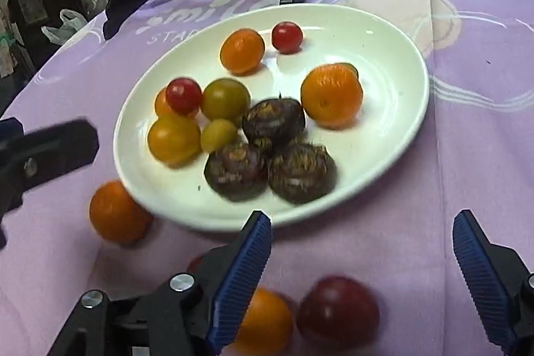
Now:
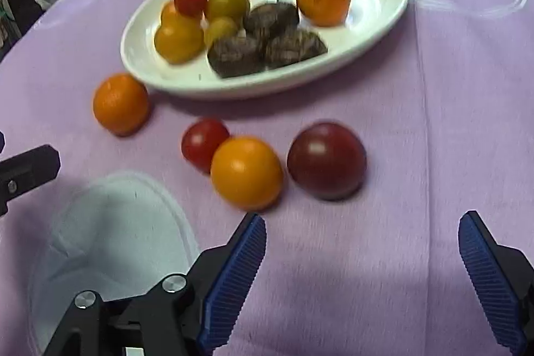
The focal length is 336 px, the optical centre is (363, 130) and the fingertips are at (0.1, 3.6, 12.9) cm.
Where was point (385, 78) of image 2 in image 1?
[400, 197]
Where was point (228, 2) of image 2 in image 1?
[225, 98]
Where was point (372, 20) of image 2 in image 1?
[387, 125]
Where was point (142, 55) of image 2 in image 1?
[136, 155]
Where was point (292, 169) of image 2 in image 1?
[302, 325]
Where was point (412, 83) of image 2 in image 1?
[431, 203]
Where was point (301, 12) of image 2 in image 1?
[307, 114]
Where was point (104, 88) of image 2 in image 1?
[97, 198]
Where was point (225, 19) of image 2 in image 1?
[222, 121]
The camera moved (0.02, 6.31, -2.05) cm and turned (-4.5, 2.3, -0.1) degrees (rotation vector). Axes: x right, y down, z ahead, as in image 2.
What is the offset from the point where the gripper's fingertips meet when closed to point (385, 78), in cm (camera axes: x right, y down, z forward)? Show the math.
Same point in image 1: (400, 197)
Lens distortion: small
With the camera's turn undone = (400, 197) rotated by (4.5, -2.3, 0.1) degrees = (386, 170)
Shift in y = 170 - 78 = 92 px
Pixels from centre = 170 - 130 = 40 px
Depth = (focal length * move down - pixels from centre * move ahead) / shift = (336 * 6.31 - 40 * (-2.05)) / 92 = (2120.16 - (-82)) / 92 = 2202.16 / 92 = 23.9 cm
Right of the camera = (x - centre x) * depth / focal length = (385 - 363) * 23.9 / 336 = 1.6 cm
Down from the camera = (y - centre y) * depth / focal length = (78 - 130) * 23.9 / 336 = -3.7 cm
Offset = (right, down, depth) - fingertips = (1.6, -3.7, 23.9) - (0.1, 3.6, 12.9) = (1.5, -7.3, 11.0) cm
Between the fingers? no
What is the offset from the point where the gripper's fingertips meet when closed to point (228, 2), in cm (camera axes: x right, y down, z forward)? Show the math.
Same point in image 1: (225, 98)
Lens distortion: too large to triangulate
Estimated depth: about 24.2 cm
Right of the camera: about -10.9 cm
Down from the camera: about -10.4 cm
Offset = (right, down, depth) - fingertips = (-10.9, -10.4, 24.2) - (0.1, 3.6, 12.9) = (-11.0, -14.0, 11.3) cm
Between the fingers? no
